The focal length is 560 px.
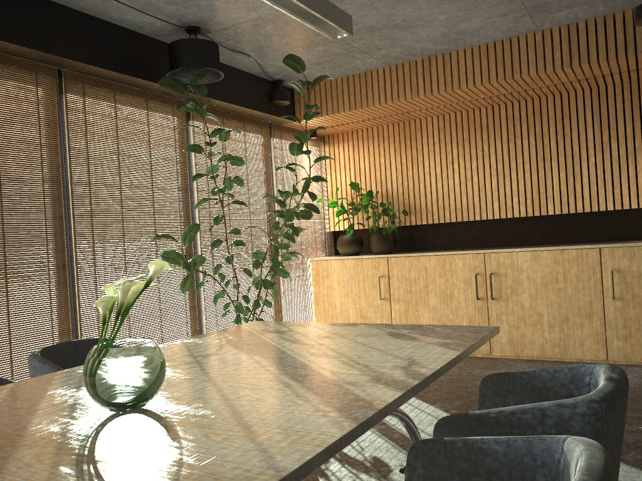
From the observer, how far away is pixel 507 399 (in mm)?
2514

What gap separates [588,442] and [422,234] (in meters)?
6.38

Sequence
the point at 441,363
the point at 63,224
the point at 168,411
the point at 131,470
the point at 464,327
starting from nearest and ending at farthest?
the point at 131,470
the point at 168,411
the point at 441,363
the point at 464,327
the point at 63,224

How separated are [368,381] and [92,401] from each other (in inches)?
43.1

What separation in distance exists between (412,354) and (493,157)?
4.95m

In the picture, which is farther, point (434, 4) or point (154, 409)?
point (434, 4)

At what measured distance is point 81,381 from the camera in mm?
2551

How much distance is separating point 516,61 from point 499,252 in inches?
82.8

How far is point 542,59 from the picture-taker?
565cm

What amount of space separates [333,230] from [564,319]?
11.3 ft

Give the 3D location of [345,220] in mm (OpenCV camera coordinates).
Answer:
(363, -289, 8143)

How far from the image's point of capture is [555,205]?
21.9 feet

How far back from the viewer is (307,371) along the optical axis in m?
2.46

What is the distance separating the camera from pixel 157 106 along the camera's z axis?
549 centimetres

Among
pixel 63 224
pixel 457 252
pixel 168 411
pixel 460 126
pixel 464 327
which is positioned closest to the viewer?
pixel 168 411

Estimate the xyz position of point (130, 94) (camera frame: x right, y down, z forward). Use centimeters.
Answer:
(-178, -137, 521)

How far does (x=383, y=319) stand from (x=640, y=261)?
118 inches

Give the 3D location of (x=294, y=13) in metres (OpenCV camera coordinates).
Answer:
(-0.16, -1.37, 3.36)

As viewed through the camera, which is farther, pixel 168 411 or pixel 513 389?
pixel 513 389

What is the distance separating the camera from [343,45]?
5.71m

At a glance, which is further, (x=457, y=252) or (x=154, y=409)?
(x=457, y=252)

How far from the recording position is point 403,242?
791 cm

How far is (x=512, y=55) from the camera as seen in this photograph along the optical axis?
19.0 ft
